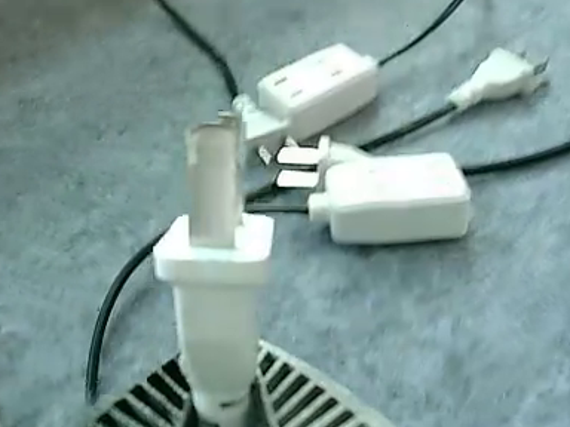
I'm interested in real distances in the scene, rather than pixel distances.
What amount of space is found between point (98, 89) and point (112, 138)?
0.152 feet

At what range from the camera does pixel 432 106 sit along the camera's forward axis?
1.024ft

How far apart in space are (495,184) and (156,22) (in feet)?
0.741

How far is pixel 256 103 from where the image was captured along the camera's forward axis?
326mm

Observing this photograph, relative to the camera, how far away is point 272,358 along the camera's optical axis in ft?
0.380

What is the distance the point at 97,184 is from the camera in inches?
11.51

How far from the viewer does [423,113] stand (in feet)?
1.014

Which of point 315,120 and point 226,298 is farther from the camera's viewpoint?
point 315,120

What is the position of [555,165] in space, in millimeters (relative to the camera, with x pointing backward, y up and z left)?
(-276, 19, -109)

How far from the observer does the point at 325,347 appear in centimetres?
22.0

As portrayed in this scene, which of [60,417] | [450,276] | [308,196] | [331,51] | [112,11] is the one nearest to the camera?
[60,417]

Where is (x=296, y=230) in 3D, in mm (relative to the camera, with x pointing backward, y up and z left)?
(-260, -7, -4)

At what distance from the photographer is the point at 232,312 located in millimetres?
100

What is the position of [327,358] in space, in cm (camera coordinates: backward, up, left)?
(-21.7, -4.7, -1.4)

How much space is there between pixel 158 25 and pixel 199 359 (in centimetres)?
32.4

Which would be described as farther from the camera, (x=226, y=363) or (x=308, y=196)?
(x=308, y=196)

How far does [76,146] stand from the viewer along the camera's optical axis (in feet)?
1.033

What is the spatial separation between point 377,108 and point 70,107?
0.153 metres

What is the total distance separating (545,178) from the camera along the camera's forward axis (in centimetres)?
27.1

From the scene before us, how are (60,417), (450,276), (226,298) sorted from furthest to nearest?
1. (450,276)
2. (60,417)
3. (226,298)

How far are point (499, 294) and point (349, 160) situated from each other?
0.244ft

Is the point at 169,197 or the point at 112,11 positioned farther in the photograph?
the point at 112,11
